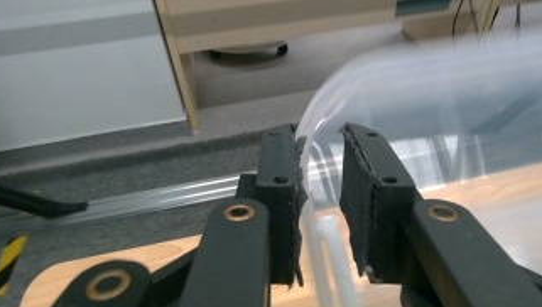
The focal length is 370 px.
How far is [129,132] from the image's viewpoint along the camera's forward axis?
132.4 centimetres

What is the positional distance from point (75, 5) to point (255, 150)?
0.701m

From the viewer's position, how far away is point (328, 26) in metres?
1.217

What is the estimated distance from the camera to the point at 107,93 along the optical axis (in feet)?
3.963

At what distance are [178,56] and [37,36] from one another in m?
0.394

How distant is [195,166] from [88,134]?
400 mm

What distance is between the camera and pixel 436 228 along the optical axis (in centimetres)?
6.6

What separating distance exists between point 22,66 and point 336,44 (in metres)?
1.294

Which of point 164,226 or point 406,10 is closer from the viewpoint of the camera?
point 164,226

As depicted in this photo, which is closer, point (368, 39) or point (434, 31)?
point (434, 31)

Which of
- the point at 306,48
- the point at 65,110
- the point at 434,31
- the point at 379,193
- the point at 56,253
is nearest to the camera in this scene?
the point at 379,193

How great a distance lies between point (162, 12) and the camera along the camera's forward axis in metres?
1.081

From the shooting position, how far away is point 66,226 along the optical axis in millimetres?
1111

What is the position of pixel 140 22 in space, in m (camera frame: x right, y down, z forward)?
(-0.386, -0.389, 1.074)

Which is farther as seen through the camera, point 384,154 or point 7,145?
point 7,145

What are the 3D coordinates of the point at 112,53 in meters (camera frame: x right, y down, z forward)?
(-0.488, -0.310, 1.121)

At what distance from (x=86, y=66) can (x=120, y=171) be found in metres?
0.362

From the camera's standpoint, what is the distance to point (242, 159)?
4.196 ft

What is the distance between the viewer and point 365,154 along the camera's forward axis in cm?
8.9

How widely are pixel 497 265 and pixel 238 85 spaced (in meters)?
1.569

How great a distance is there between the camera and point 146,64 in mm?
1165

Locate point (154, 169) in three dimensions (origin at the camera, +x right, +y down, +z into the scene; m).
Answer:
(-0.399, 0.054, 1.271)

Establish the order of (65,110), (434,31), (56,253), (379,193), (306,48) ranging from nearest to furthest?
(379,193)
(56,253)
(65,110)
(434,31)
(306,48)
